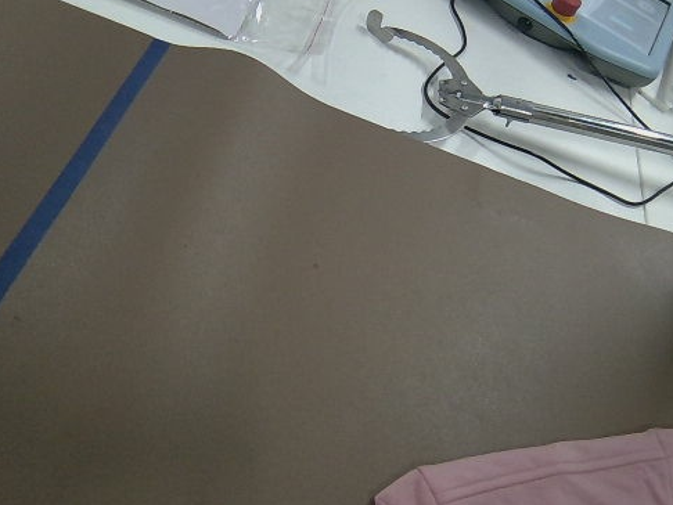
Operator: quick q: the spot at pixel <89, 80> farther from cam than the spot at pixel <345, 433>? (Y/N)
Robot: Y
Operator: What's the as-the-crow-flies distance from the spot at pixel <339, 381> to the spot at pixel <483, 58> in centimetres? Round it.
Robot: 48
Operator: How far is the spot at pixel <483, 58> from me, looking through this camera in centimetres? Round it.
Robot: 66
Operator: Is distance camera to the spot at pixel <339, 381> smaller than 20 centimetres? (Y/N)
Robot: N
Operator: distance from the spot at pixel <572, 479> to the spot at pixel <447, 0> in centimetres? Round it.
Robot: 56
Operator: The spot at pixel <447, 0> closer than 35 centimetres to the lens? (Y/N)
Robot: N
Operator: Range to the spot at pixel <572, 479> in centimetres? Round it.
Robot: 28
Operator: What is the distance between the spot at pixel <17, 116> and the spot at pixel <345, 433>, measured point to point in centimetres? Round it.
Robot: 21
